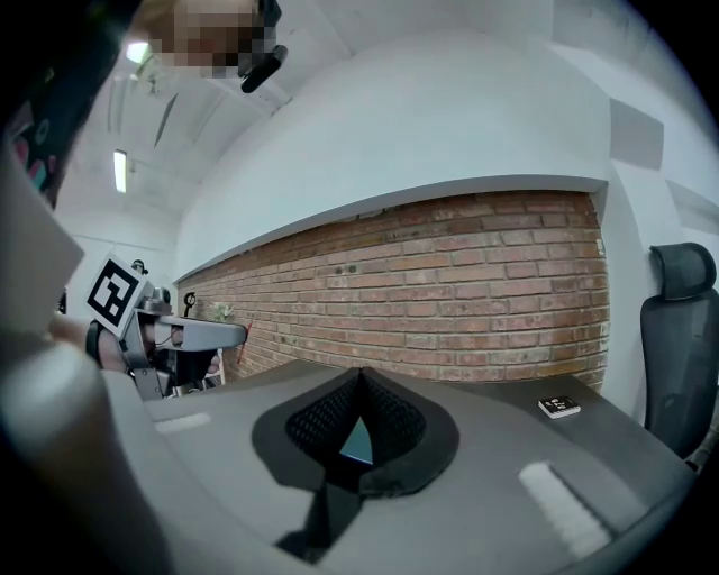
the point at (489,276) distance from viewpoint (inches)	19.2
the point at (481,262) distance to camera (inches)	19.7
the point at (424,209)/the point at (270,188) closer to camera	point at (424,209)
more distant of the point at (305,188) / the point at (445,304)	point at (305,188)
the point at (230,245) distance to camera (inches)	40.6
